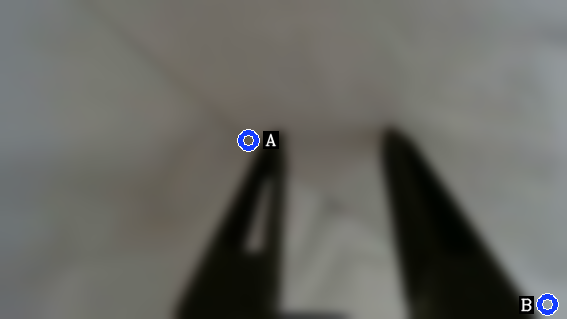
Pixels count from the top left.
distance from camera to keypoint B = 17.5 centimeters.
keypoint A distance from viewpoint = 13.7 centimeters.
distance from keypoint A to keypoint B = 16.8 centimeters.
